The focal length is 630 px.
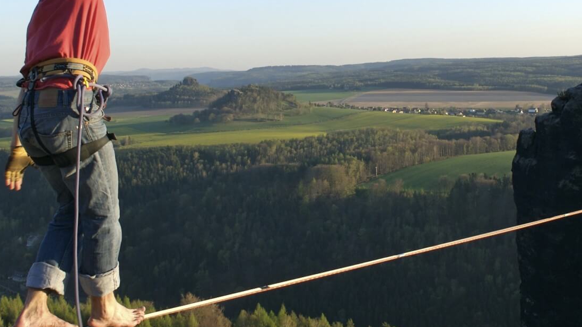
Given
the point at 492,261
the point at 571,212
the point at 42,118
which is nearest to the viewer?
the point at 42,118

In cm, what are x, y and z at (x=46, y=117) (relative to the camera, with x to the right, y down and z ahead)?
(-158, -31, 441)

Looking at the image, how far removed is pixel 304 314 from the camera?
61.6 m

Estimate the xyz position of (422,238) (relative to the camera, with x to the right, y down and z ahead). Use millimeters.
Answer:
(13719, 7879, 64440)

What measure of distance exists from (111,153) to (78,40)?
2.84ft

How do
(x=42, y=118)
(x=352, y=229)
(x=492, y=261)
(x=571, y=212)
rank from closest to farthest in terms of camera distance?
1. (x=42, y=118)
2. (x=571, y=212)
3. (x=492, y=261)
4. (x=352, y=229)

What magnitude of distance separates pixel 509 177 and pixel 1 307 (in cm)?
4605

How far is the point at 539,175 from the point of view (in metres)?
9.85

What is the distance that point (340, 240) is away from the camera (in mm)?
71571

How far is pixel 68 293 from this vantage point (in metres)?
5.20

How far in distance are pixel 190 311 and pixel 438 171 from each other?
1669 inches

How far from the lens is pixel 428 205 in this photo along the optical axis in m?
68.0

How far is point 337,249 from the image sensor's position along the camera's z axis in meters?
70.1

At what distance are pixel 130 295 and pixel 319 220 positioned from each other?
22.2m

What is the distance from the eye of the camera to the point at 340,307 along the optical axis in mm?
60309

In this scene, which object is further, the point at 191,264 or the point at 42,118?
the point at 191,264

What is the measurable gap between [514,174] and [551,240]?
1.87m

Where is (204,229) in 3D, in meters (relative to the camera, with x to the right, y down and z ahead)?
(-10.28, 8.05, 80.48)

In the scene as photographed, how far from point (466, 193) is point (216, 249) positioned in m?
30.0

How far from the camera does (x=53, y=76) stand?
178 inches

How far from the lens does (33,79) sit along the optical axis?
4.65 meters

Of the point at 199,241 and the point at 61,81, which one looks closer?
the point at 61,81
